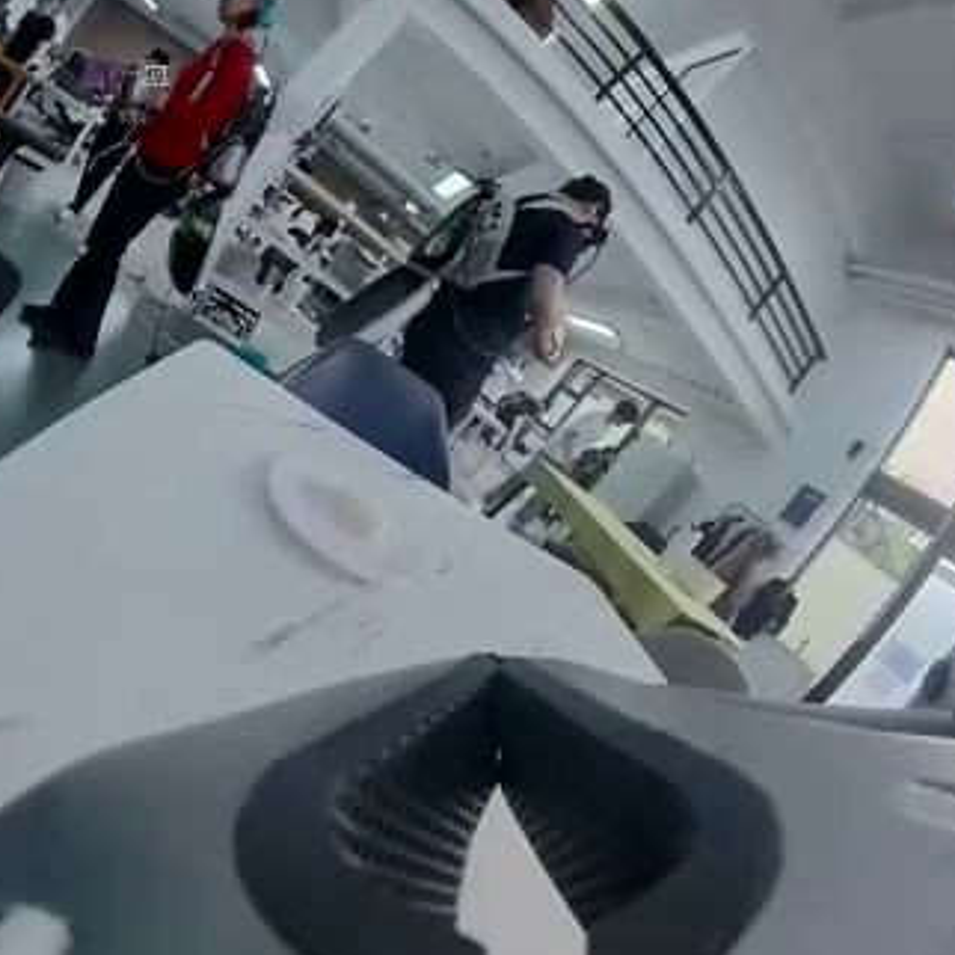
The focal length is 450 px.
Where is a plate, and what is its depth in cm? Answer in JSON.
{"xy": [333, 511], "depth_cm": 34.1}
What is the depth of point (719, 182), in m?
3.252
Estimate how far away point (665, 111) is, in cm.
288.2
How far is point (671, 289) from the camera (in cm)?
335.2
